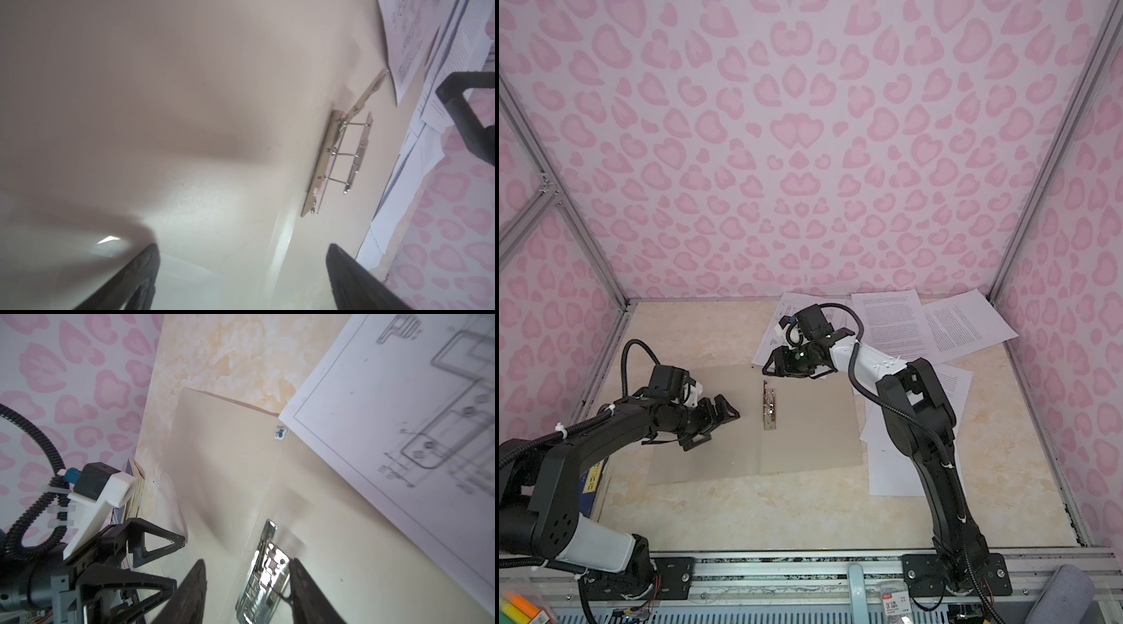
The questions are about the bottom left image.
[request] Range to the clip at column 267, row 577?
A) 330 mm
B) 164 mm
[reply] B
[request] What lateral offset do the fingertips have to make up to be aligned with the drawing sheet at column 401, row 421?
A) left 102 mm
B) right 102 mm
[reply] B
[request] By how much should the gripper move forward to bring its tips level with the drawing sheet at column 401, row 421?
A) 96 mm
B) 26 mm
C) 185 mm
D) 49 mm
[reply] D
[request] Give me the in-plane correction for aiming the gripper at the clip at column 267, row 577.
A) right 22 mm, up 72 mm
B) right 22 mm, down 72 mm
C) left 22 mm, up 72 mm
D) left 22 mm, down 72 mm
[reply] B
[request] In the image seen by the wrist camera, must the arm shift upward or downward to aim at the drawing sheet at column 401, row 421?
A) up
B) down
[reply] A
